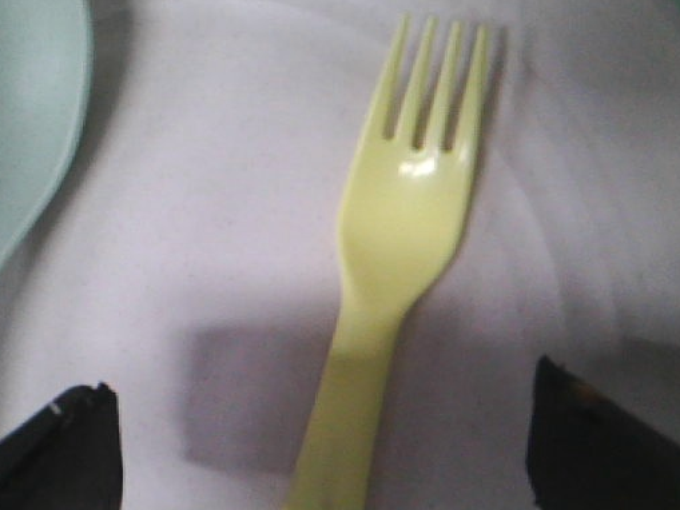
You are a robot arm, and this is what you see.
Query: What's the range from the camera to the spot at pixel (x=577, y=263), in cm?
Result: Roughly 14 centimetres.
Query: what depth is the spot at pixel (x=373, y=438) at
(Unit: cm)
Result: Roughly 14 centimetres.
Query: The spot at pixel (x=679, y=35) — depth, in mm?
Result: Roughly 131 millimetres.
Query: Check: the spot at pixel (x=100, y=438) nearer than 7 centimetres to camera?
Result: Nope.
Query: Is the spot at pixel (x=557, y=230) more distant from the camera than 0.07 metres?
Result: Yep.
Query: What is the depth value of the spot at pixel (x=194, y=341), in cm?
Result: Roughly 15 centimetres.
